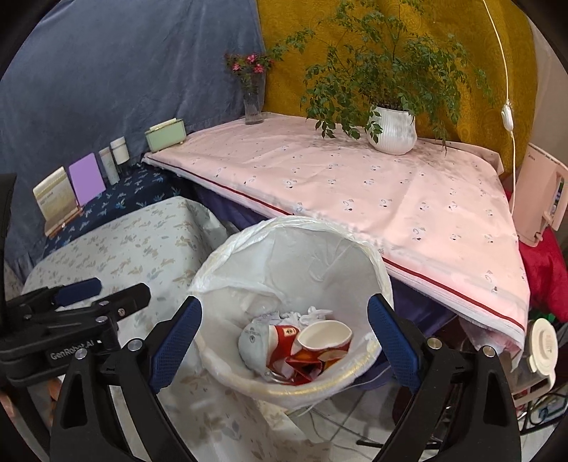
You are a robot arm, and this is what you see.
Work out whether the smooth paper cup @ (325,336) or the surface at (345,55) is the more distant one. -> The surface at (345,55).
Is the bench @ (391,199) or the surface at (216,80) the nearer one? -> The bench @ (391,199).
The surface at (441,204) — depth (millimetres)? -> Around 343 millimetres.
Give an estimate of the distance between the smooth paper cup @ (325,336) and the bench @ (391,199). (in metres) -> Around 0.261 metres.
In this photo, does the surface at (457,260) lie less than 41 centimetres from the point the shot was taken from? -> Yes.
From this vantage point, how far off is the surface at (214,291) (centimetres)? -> Around 27.9 centimetres.
